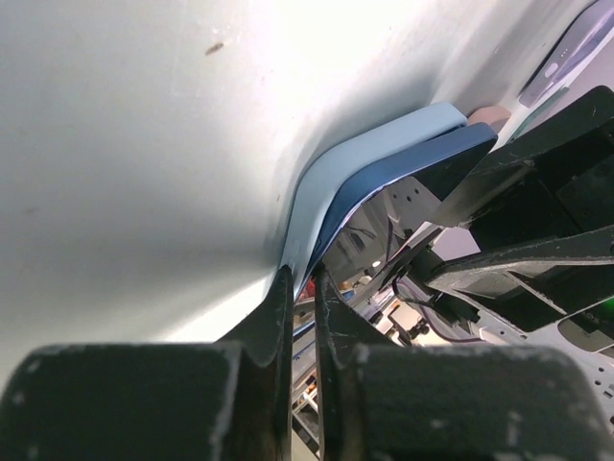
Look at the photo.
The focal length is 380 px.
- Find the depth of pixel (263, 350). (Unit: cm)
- Approx. 7.3 cm
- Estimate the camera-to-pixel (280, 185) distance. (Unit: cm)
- Approx. 10.3 cm
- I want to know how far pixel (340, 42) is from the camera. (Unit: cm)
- Approx. 7.6 cm
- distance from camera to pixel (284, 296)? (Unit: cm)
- Approx. 11.2 cm
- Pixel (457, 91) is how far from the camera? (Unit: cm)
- Approx. 16.6 cm
